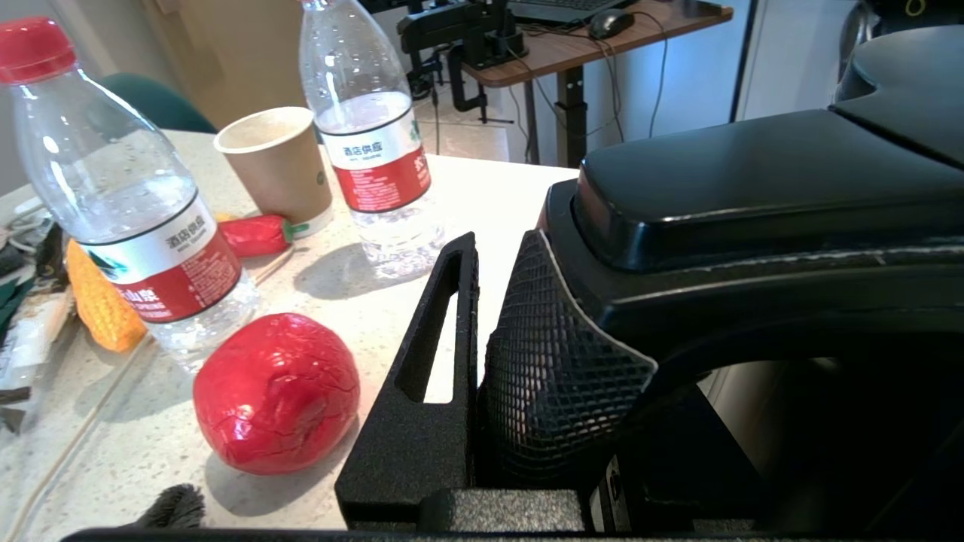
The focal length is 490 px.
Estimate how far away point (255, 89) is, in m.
2.255
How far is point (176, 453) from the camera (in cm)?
28.6
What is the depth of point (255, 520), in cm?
25.5
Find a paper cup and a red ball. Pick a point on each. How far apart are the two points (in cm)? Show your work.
Paper cup: pixel (279, 170), depth ≈ 39.4 cm
Red ball: pixel (275, 391), depth ≈ 22.5 cm
Offset across the image ≈ 15.5 cm
Depth offset = 39.4 − 22.5 = 16.9 cm
Total distance = √(offset across the image² + depth offset²) = √(15.5² + 16.9²) = 22.9 cm
